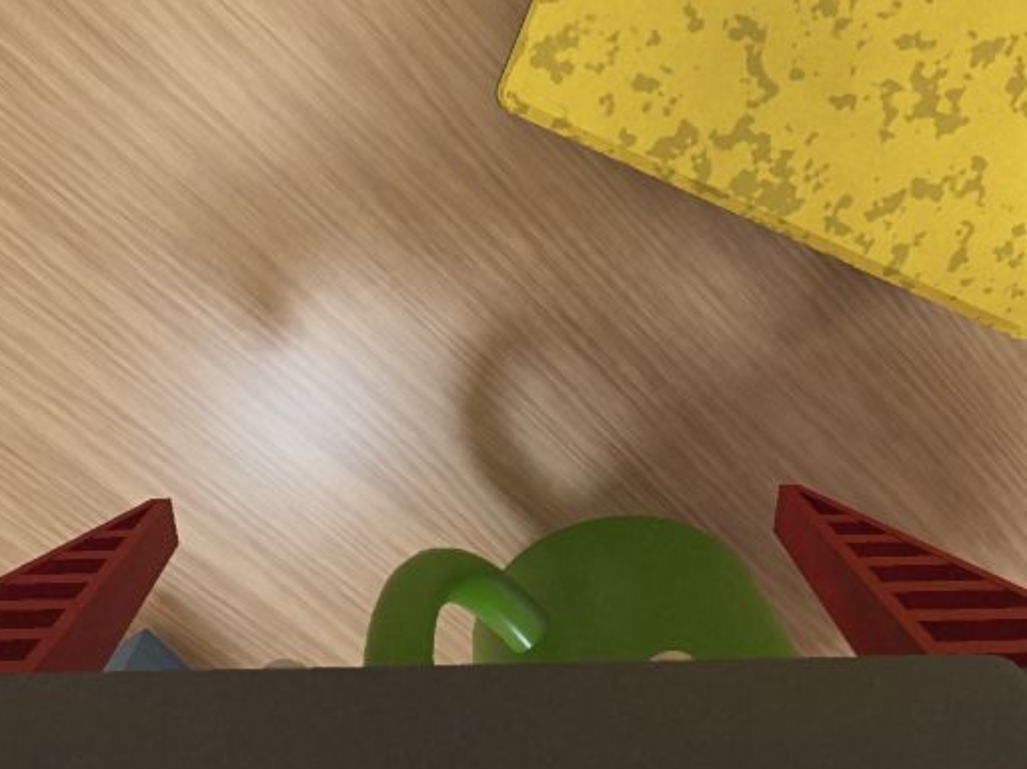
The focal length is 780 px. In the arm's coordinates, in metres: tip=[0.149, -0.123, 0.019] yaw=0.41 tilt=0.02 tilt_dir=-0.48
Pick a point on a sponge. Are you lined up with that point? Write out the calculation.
Sponge: pixel (805, 45)
Going straight down, the gripper lands at: (469, 406)
Offset right in the image ≈ 0.048 m
Offset up in the image ≈ 0.065 m
Image right, in the arm's axes = (cos(yaw), sin(yaw)) = (cos(0.41), sin(0.41)) = (0.917, 0.399)
Image up, in the arm's axes = (-sin(yaw), cos(yaw)) = (-0.399, 0.917)
Move = offset right × image right + offset up × image up = 0.048 × (0.917, 0.399) + 0.065 × (-0.399, 0.917) = (0.018, 0.079) m
Target = tip + move = (0.149, -0.123) + (0.018, 0.079) = (0.167, -0.044) m
Length of the move = √(0.018² + 0.079²) = 0.081 m
Lined up (within 0.02 m)? 0.081 ≥ 0.02, so no
